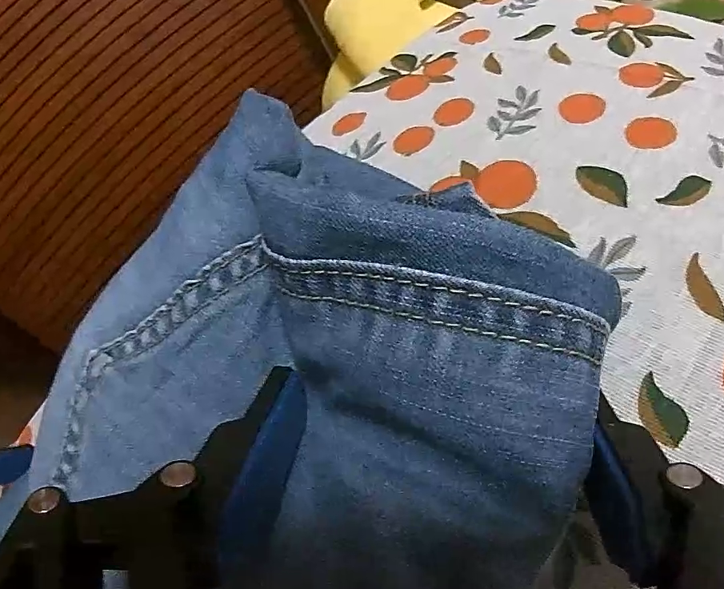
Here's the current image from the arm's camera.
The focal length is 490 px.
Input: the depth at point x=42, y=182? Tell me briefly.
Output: Maybe 57.1 cm.
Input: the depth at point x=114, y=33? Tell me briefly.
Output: Maybe 53.4 cm.
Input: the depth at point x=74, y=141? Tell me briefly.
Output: Maybe 57.4 cm.
